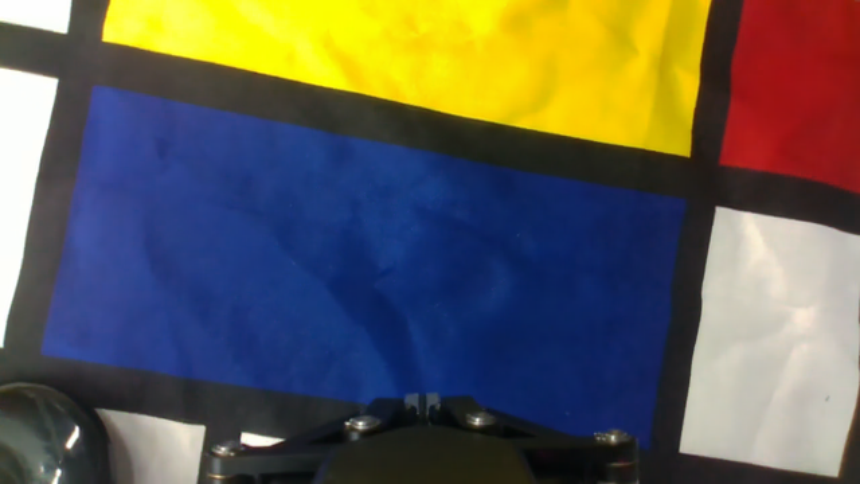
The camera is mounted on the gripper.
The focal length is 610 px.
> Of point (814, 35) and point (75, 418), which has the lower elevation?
Point (814, 35) is lower.
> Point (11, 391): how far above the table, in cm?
Its height is 1.6 centimetres.
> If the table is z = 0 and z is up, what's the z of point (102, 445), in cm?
Its height is 2.2 centimetres.
